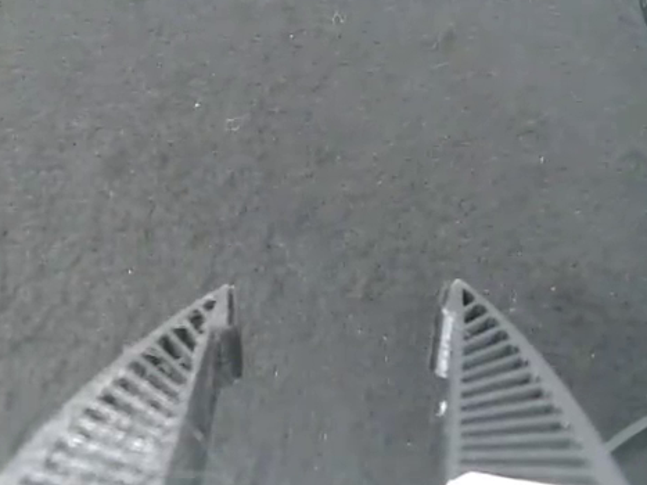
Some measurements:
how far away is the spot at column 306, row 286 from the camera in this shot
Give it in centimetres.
Around 19.5 cm.
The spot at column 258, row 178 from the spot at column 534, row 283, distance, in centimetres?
My estimate is 9.5 cm.
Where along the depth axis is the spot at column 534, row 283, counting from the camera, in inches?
The spot at column 534, row 283 sits about 7.4 in away.
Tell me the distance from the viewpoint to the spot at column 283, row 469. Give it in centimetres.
It's about 17.1 cm away.
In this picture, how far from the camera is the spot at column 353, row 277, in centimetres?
19.4 cm or so.
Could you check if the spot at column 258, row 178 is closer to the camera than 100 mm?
no
